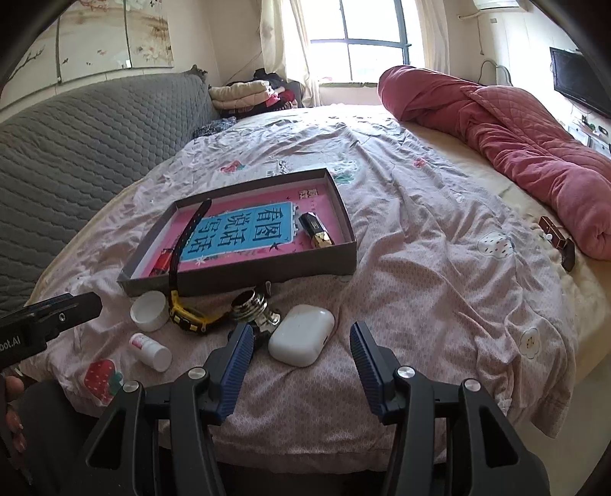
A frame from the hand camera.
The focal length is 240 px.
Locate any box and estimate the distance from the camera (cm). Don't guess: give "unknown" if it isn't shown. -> (267,274), 23.5 centimeters
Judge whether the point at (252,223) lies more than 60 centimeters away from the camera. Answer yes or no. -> No
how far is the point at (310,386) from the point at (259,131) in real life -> Roughly 98.7 centimeters
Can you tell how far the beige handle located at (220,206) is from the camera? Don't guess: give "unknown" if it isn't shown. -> unknown
